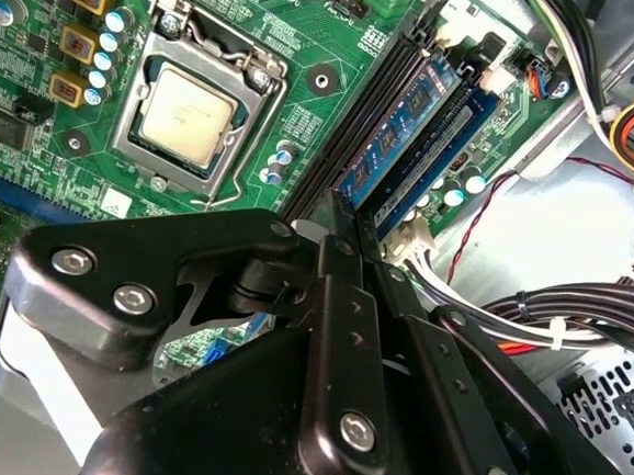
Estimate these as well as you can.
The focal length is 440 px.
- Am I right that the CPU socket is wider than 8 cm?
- no
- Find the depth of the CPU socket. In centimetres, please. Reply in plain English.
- The scene depth at the CPU socket is 15.9 cm.
